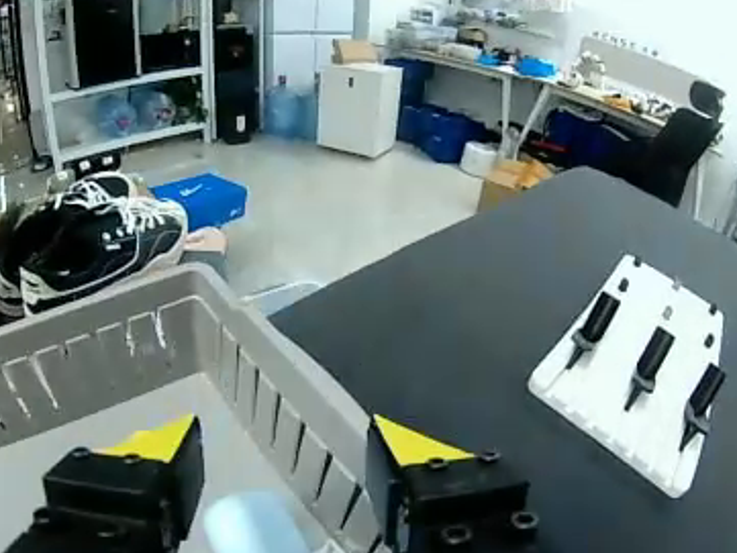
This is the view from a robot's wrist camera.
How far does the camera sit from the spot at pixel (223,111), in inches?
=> 113.9 in
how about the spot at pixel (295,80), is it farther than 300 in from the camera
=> no
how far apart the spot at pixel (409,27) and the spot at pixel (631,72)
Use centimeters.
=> 177.7 cm
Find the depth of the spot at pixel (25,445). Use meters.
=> 0.191 m
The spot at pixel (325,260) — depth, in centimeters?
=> 182.3 cm
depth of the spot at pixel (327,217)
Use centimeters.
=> 213.6 cm
